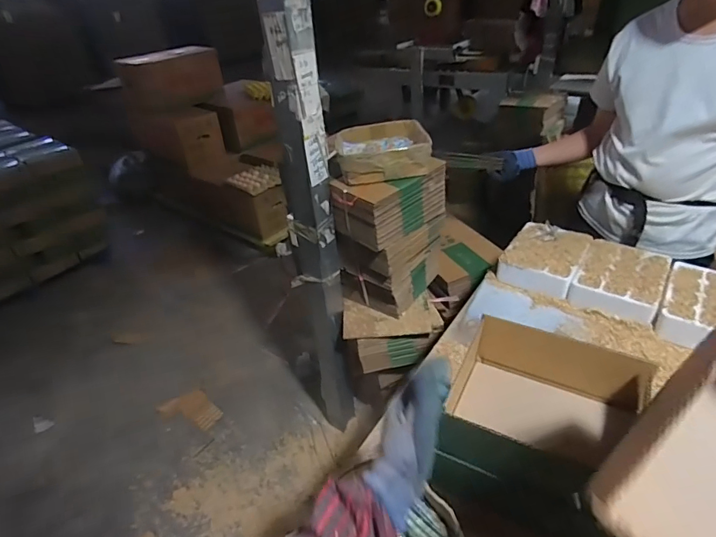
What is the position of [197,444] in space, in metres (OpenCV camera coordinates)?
(-0.627, 0.688, 1.678)

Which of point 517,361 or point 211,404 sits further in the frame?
point 211,404

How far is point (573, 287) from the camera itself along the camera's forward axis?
3.457 ft

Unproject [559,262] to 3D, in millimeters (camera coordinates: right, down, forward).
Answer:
(517, -15, 1102)

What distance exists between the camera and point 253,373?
6.628 feet

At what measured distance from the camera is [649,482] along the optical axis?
42.8 centimetres

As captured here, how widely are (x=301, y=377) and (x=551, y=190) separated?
159.4 cm

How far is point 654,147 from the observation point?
3.352 feet

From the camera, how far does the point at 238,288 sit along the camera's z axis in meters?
2.714

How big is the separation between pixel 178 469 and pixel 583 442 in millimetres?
1481

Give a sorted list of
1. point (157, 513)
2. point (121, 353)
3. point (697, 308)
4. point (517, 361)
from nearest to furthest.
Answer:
point (517, 361) < point (697, 308) < point (157, 513) < point (121, 353)

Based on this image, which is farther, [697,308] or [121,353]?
[121,353]

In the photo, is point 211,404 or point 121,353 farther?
point 121,353

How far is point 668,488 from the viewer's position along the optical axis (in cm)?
41.5

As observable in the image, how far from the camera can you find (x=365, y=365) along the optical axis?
137.7cm

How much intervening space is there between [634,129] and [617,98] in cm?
11.3

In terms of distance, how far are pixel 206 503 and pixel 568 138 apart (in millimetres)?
1701

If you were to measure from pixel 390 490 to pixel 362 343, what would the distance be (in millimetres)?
940

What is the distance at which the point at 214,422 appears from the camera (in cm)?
174.9

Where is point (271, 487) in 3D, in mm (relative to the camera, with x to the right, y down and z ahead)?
(-309, 782, 1531)

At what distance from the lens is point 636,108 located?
3.382ft

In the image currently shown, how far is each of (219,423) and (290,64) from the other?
141.0cm

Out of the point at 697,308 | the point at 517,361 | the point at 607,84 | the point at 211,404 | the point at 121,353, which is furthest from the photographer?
the point at 121,353
